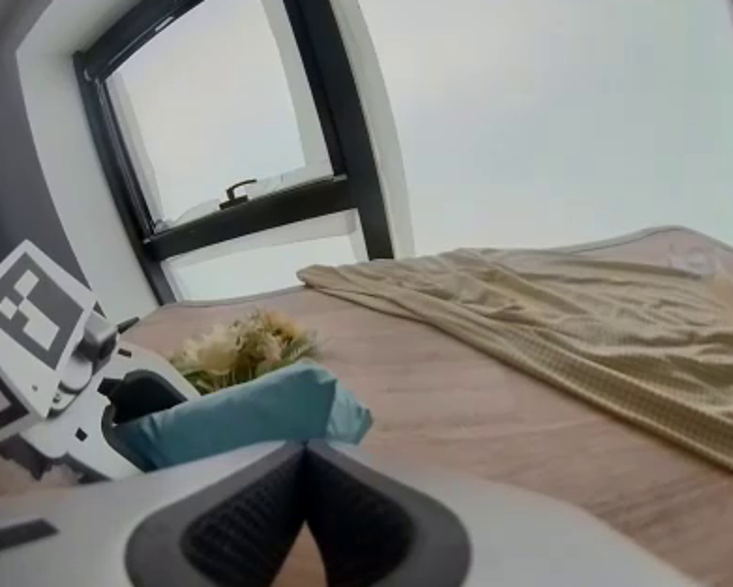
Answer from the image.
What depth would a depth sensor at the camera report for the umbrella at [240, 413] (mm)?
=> Approx. 137 mm.
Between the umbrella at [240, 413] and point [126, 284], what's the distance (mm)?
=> Approx. 1077 mm.
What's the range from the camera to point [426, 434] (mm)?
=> Approx. 233 mm.
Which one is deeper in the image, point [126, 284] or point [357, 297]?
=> Point [126, 284].
